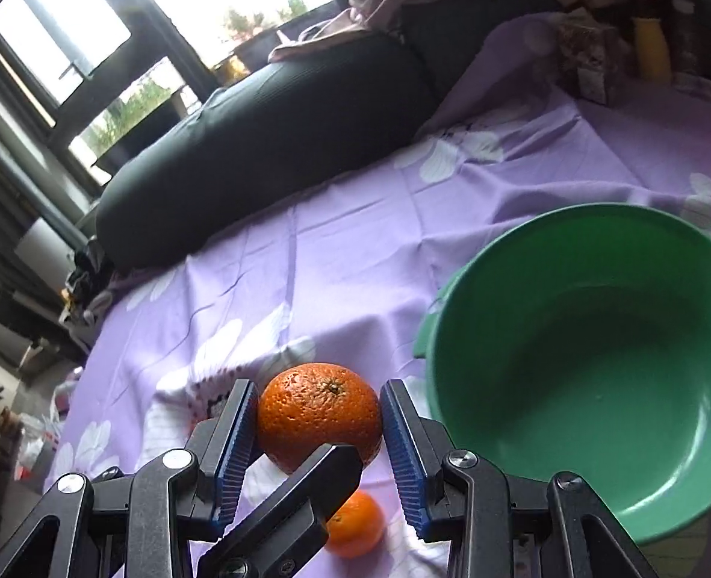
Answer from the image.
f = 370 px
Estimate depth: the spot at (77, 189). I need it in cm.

approx. 114.4 cm

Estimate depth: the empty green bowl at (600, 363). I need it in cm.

approx. 20.6 cm

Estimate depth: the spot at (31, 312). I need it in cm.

approx. 104.5 cm

